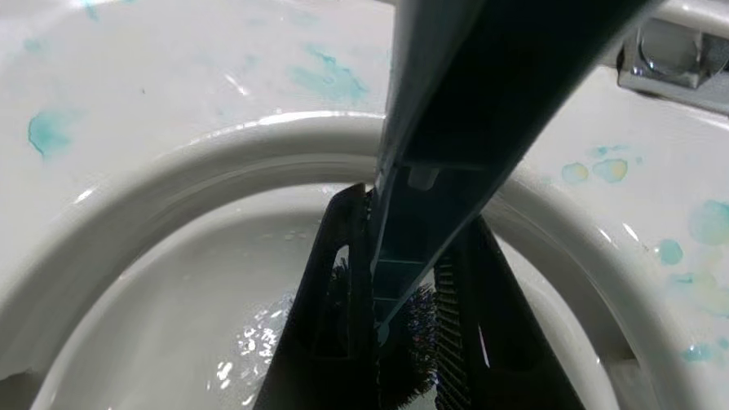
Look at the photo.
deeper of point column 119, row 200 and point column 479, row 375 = Point column 119, row 200.
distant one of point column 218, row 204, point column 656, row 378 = Point column 218, row 204.
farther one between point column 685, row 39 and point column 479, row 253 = Point column 685, row 39.
